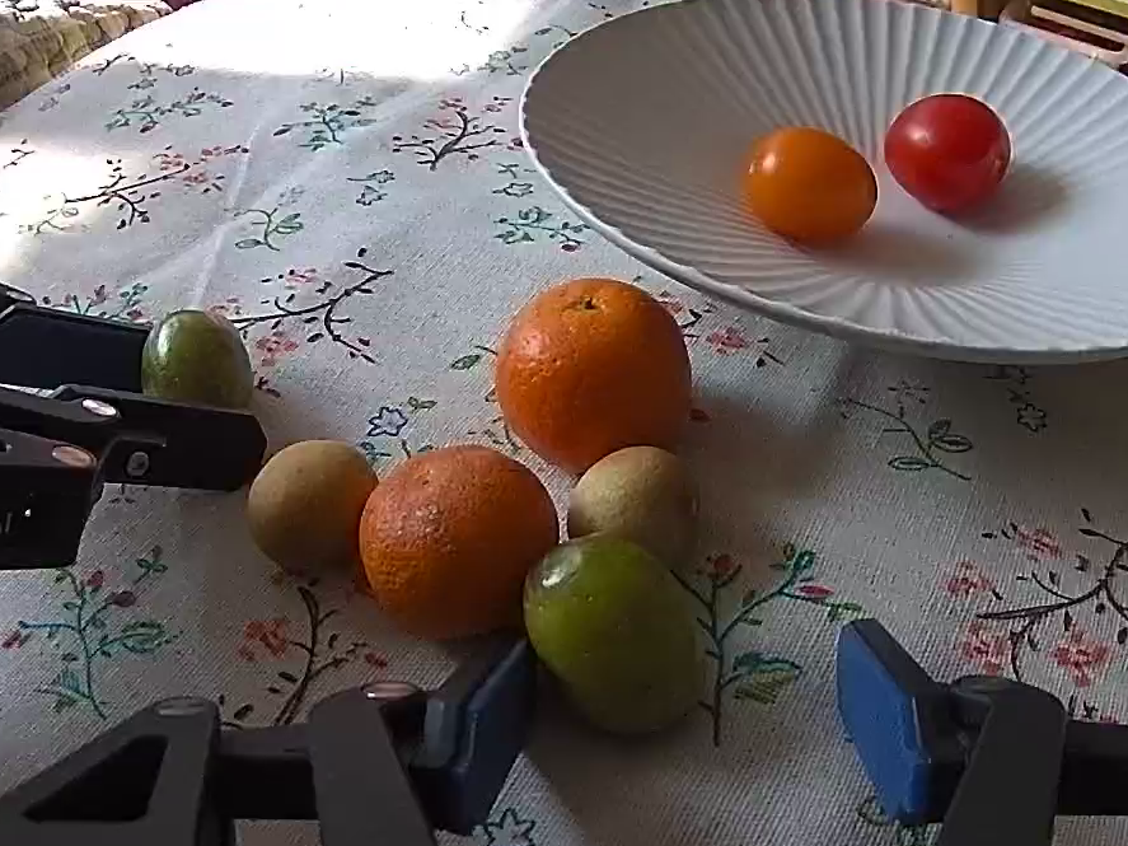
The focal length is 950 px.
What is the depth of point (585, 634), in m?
0.145
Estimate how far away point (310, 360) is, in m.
0.225
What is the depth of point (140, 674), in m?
0.158
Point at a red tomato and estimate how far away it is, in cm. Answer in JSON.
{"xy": [949, 145], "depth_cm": 26.2}
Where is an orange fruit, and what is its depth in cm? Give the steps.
Position in the image: (589, 369)
Opposite edges: (498, 398), (684, 347)
Size in pixels = sqrt((684 - 498)^2 + (398 - 347)^2) = 193 px
Physical size ≈ 4.0 cm
Distance = focal length * physical size / size in pixels = 950 * 4.0 / 193 = 19.7 cm
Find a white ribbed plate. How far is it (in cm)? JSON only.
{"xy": [1119, 237], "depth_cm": 24.6}
